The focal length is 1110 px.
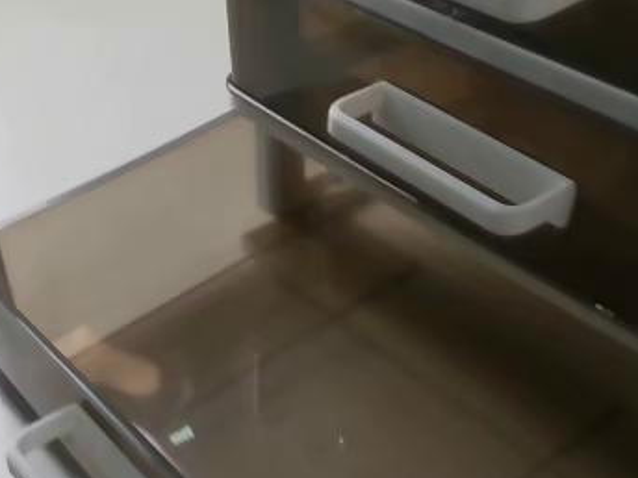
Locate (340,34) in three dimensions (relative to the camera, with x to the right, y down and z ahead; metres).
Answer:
(0.009, -0.087, 0.479)

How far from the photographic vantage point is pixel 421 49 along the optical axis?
0.443m

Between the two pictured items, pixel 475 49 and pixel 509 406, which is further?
pixel 509 406

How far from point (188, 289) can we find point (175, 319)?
0.92 inches

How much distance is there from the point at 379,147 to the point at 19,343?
177 mm

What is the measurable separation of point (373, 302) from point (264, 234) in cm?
8.1

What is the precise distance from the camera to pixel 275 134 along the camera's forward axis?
1.776ft

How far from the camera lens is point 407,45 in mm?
450

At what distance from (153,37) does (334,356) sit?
35.9 centimetres

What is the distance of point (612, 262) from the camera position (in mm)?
419

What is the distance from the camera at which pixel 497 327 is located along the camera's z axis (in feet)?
1.845

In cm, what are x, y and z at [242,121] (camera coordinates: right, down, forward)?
(-4.0, -6.1, 57.9)

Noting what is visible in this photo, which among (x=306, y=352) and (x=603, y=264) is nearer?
(x=603, y=264)

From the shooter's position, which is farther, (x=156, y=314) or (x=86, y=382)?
(x=156, y=314)

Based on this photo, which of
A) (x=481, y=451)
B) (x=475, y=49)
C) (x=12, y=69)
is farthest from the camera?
(x=12, y=69)

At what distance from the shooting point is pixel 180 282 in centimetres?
59.2

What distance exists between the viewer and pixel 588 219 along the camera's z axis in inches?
16.48

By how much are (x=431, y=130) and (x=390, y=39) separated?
0.134ft

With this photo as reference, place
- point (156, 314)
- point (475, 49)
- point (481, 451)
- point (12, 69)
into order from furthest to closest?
point (12, 69), point (156, 314), point (481, 451), point (475, 49)

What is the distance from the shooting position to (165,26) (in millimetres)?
827

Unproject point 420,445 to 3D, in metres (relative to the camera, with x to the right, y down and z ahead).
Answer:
(0.045, 0.092, 0.505)

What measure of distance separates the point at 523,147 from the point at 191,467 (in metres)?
0.202

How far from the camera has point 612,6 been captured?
0.372 metres
